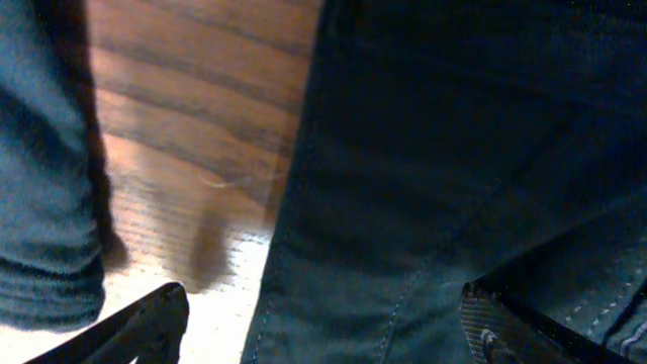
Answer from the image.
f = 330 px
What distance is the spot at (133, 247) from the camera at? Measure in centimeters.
9.6 cm, roughly.
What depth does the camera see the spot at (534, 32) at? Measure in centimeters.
7.4 cm.
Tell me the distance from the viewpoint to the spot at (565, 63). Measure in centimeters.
I'd estimate 7.6 cm.
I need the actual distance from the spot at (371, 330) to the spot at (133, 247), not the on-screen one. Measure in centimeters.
Estimated: 7.8 cm.
